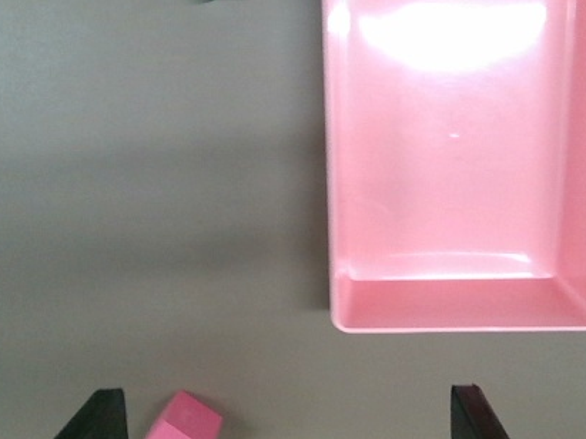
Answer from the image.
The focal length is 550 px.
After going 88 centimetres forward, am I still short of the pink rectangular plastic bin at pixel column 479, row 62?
Nope.
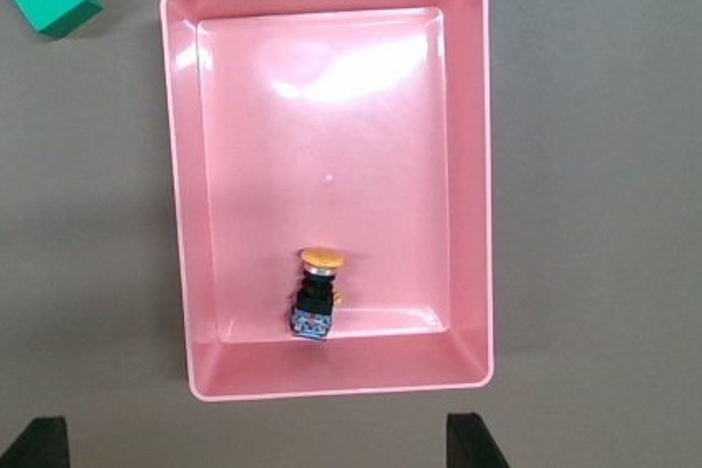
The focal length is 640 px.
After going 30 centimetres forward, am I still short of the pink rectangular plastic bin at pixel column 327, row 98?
Yep.
